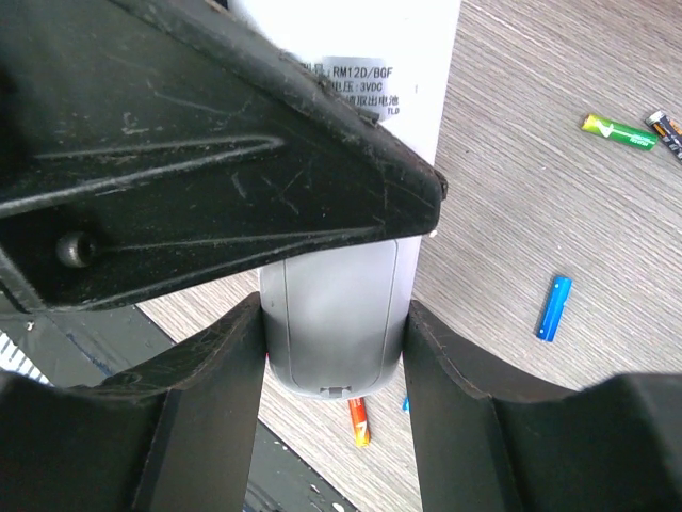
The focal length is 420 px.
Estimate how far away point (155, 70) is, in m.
0.06
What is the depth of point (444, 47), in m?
0.08
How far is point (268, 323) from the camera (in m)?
0.12
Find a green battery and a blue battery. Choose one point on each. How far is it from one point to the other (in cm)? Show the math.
Green battery: at (612, 130), depth: about 25.8 cm
Blue battery: at (562, 283), depth: about 26.5 cm
Gap across the image: about 10.0 cm
Depth gap = 26.5 - 25.8 = 0.7 cm
Distance = sqrt(gap across the image^2 + depth gap^2) = sqrt(10.0^2 + 0.7^2) = 10.0 cm
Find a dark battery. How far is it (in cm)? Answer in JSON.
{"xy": [659, 122], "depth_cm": 25.3}
